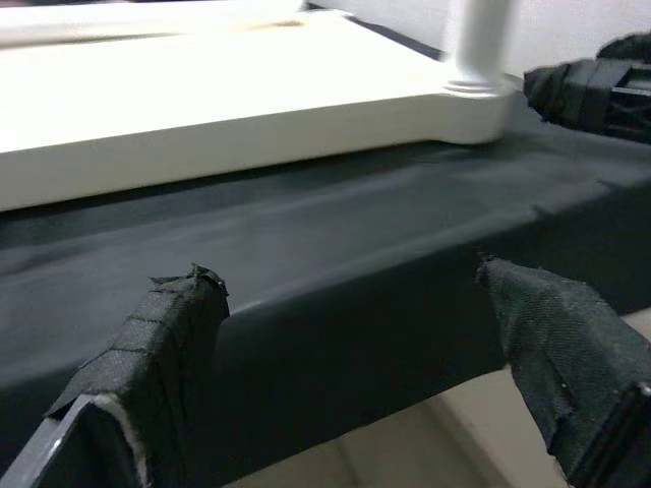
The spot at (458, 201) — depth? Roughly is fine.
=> 0.23 m.
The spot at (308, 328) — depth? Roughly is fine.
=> 0.17 m.
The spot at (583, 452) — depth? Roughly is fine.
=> 0.07 m.
